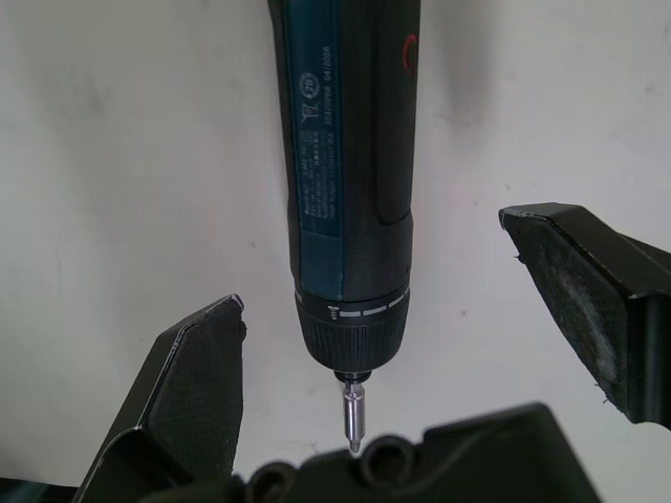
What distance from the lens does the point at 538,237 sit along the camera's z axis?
86 mm

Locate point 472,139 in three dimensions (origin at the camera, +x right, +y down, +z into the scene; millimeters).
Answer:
(41, -33, 124)

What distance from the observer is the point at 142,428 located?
6.2 cm

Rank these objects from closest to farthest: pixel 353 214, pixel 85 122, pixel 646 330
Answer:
pixel 646 330 < pixel 353 214 < pixel 85 122

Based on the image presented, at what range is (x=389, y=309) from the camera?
0.115 m

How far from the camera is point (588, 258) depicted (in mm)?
69

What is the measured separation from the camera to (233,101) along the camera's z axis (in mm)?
131

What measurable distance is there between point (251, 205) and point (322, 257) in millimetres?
51

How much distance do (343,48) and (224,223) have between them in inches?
3.40

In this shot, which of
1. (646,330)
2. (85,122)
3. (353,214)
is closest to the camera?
(646,330)

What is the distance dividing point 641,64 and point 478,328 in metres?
0.087

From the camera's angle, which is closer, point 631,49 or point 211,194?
point 631,49

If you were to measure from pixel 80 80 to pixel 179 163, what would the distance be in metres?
0.043

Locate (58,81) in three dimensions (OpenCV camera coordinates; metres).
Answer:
(-0.096, -0.058, 0.139)

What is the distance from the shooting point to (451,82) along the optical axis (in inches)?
4.62

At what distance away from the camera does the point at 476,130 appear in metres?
0.122

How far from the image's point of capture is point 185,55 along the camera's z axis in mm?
127

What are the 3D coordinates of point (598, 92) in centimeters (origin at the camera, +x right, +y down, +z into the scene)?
(7.3, -4.4, 11.3)

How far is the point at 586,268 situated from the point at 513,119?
0.065 metres

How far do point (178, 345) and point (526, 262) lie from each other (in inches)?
3.09

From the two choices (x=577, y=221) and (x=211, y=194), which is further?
(x=211, y=194)

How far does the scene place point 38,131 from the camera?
0.149m

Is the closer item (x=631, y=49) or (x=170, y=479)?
(x=170, y=479)
